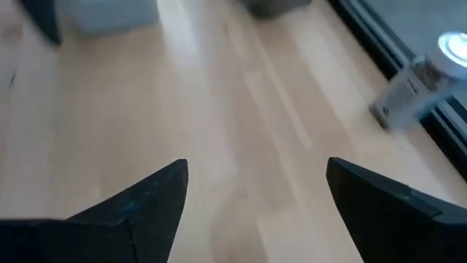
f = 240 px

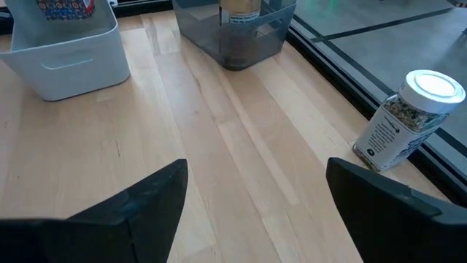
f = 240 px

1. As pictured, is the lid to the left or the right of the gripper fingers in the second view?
Right
